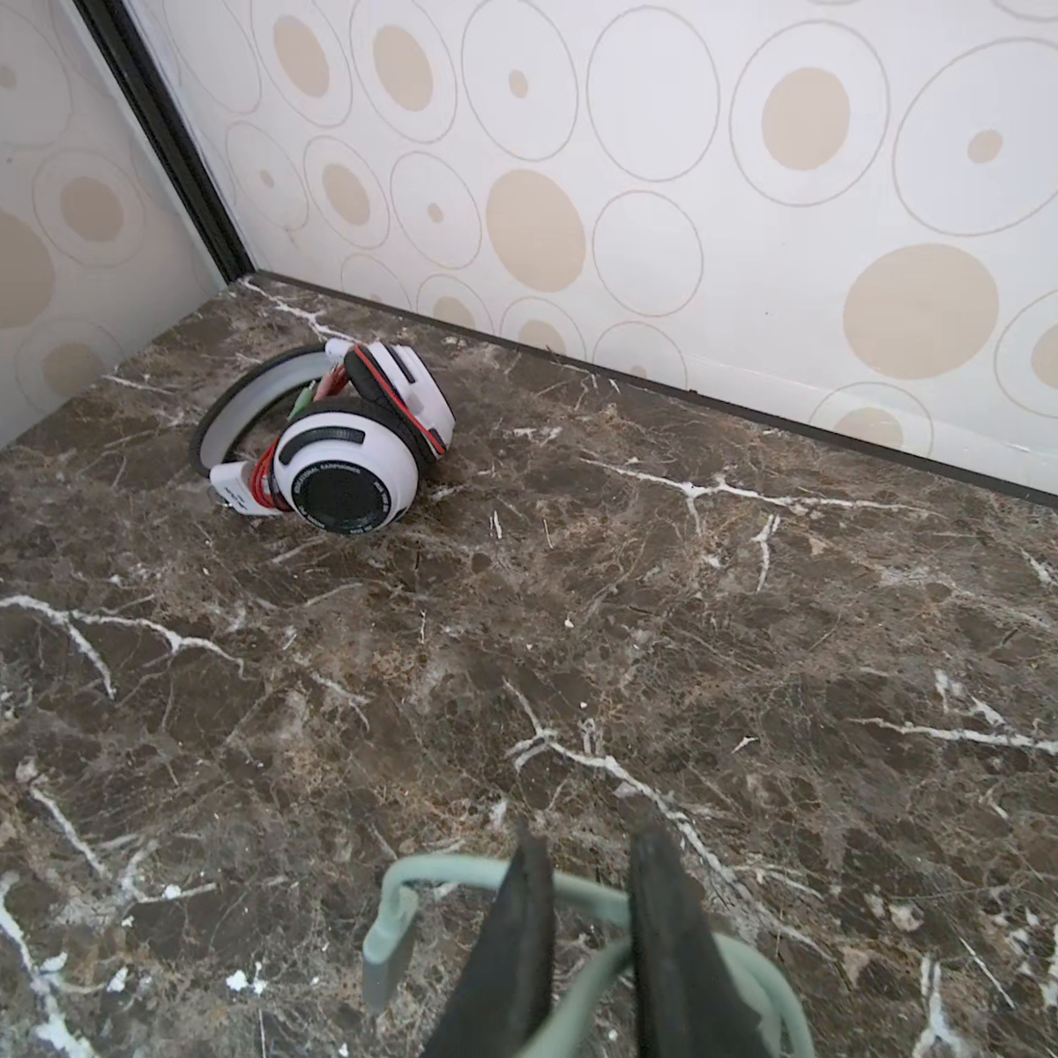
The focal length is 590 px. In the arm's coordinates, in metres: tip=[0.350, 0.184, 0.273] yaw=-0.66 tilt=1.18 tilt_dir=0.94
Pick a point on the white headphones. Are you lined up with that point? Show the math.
White headphones: pixel (357, 446)
Where the gripper would land, going straight down: (617, 997)
Error right in the picture ~ -0.167 m
Error up in the picture ~ 0.279 m
Picture right, in the arm's axes = (cos(yaw), sin(yaw)) = (cos(-0.66), sin(-0.66)) = (0.790, -0.613)
Picture up, in the arm's axes = (-sin(yaw), cos(yaw)) = (0.613, 0.790)
Move = error right * picture right + error up * picture up = -0.167 * (0.790, -0.613) + 0.279 * (0.613, 0.790) = (0.039, 0.323) m
Target = tip + move = (0.350, 0.184) + (0.039, 0.323) = (0.389, 0.507) m
Distance to move = sqrt(0.039**2 + 0.323**2) = 0.325 m
Lined up (within 0.02 m)? 0.325 >= 0.02, so no
